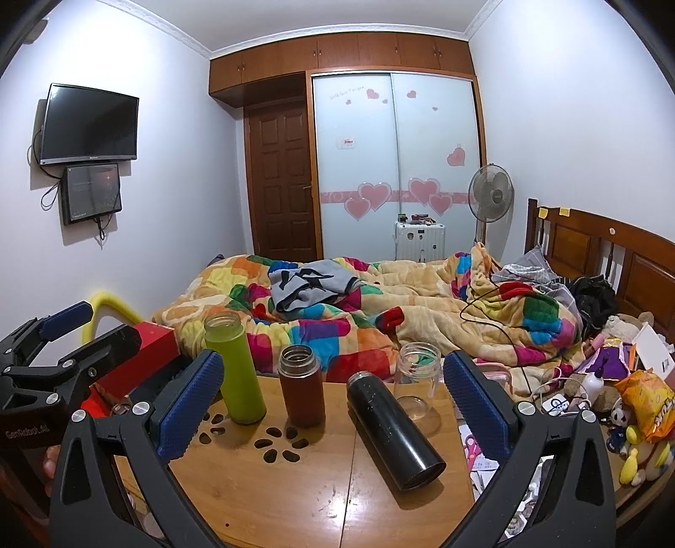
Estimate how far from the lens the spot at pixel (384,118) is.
roughly 1915 millimetres
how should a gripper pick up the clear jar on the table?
close gently around its sides and don't squeeze hard, since it could be breakable.
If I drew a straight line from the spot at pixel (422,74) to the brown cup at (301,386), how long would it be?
roughly 2549 millimetres
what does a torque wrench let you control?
how tightly a bolt is turned
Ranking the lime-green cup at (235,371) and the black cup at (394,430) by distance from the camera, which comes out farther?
the lime-green cup
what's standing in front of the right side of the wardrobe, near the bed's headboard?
a standing electric fan
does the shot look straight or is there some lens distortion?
it has a wide fisheye look, with dark curved corners and bent lines near the edges.
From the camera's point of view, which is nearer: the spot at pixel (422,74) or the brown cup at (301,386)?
the brown cup at (301,386)
